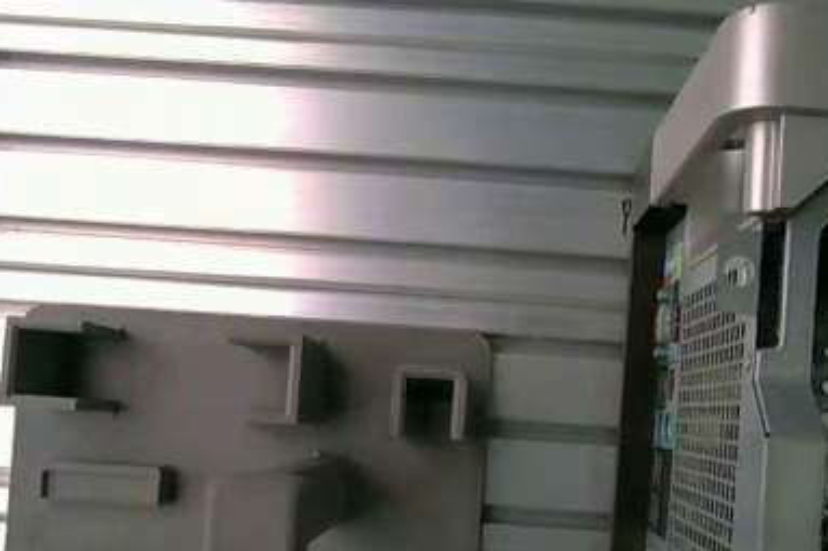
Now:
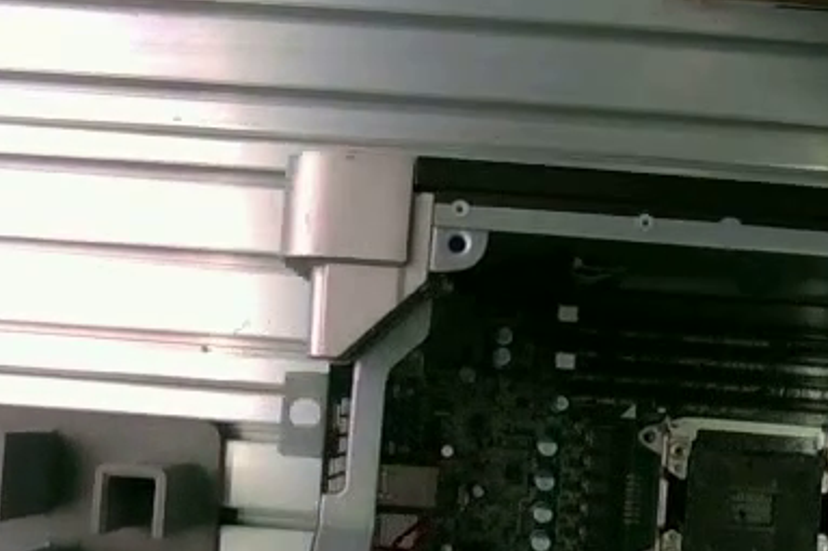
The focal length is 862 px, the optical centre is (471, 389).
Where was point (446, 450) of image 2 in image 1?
hidden
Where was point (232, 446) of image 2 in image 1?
[499, 357]
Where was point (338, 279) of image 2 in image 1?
[794, 131]
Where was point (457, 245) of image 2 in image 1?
out of view
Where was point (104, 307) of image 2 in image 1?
[368, 220]
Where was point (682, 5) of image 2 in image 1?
out of view
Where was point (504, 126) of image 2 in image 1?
hidden
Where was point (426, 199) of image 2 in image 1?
out of view
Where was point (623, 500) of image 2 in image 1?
out of view
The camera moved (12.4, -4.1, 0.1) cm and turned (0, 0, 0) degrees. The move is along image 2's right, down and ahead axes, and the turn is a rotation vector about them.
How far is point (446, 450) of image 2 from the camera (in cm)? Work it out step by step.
Same point in image 1: hidden, so can't triangulate
Depth ≈ 37.1 cm
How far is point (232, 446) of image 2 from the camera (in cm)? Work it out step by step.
Same point in image 1: (499, 357)
Lens distortion: small
Without the rotation = (499, 357) rotated by (0, 0, 0) degrees = (499, 357)
Parallax in x = 499 − 232 = 267 px
Pixels from centre = 499 − 471 = 28 px
Depth = (focal length × move right − pixels from centre × move ahead) ÷ parallax = (862 × 12.4 − 28 × 0.1) ÷ 267 = (10688.8 − 2.8) ÷ 267 = 10686 ÷ 267 = 40.0 cm
